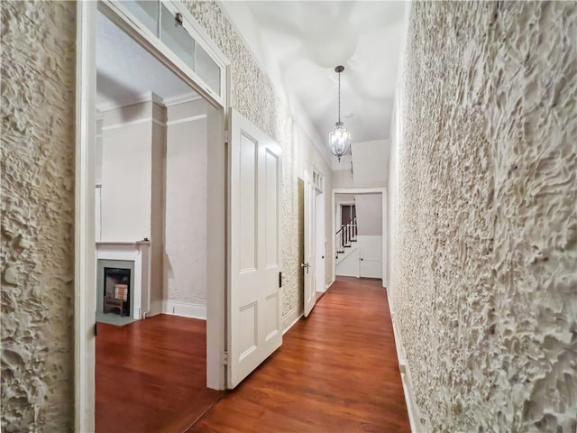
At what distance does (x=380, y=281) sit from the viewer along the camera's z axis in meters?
6.49

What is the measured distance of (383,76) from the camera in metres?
2.97

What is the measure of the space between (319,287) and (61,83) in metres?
4.83

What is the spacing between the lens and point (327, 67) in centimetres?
282

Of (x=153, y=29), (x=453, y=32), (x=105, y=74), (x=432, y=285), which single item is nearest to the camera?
(x=453, y=32)

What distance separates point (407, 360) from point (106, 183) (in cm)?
472

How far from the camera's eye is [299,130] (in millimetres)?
3693

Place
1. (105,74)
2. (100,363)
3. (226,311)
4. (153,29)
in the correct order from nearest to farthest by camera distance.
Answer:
(153,29)
(226,311)
(100,363)
(105,74)

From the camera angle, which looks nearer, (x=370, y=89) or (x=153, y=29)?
(x=153, y=29)

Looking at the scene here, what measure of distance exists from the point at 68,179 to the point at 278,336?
7.42 ft

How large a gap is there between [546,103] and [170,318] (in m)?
4.18

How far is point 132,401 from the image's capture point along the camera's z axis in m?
1.77

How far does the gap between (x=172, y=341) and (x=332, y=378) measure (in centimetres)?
186

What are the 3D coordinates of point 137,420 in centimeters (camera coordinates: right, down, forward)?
(-99, 134, 159)

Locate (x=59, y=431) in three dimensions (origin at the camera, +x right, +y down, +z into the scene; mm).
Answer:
(-803, 753, 850)

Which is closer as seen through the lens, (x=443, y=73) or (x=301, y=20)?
(x=443, y=73)

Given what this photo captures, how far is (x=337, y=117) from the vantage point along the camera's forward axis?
13.5 feet

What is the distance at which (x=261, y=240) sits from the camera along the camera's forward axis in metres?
2.29

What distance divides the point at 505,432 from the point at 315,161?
14.2ft

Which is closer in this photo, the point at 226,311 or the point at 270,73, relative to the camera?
the point at 226,311

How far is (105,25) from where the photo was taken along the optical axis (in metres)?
2.36

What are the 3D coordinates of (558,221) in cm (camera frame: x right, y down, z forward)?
(39, 1, 35)

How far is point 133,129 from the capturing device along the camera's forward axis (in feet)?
12.5
